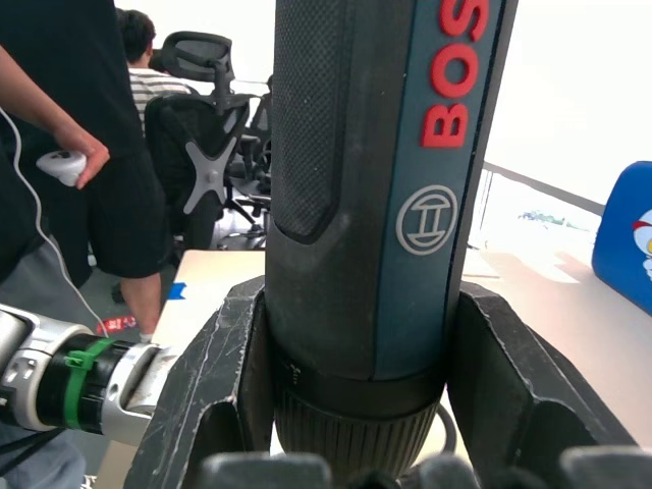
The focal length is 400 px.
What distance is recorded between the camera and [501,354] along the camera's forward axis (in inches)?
2.45

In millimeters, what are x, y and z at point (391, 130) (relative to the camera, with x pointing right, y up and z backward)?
(9, 15, -56)

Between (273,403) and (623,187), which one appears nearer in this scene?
(273,403)

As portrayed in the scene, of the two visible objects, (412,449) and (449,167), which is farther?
(412,449)

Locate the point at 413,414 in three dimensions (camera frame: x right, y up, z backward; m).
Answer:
(0.016, -0.033, -0.075)

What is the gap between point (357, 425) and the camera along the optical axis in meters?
0.073

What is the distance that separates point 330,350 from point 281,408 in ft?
0.077

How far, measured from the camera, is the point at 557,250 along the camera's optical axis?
731 mm

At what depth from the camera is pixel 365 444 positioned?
0.248 feet

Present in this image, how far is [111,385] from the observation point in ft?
0.743

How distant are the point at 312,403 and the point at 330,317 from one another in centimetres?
2.0

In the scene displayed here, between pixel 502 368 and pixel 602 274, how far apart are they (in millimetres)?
672

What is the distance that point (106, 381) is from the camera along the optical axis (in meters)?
0.229

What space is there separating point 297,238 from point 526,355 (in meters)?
0.040

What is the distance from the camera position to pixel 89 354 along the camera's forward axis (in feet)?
0.773

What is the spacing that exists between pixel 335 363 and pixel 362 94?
43 mm

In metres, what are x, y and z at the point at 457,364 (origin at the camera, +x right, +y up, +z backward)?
(0.025, -0.024, -0.077)

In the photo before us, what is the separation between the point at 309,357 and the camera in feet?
0.229

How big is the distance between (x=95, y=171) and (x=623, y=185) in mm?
886

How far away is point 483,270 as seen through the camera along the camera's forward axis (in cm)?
62.4

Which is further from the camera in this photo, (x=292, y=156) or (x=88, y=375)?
(x=88, y=375)

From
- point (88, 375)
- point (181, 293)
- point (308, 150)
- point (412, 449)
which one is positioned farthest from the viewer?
point (181, 293)

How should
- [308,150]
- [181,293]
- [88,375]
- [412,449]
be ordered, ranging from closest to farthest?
1. [308,150]
2. [412,449]
3. [88,375]
4. [181,293]
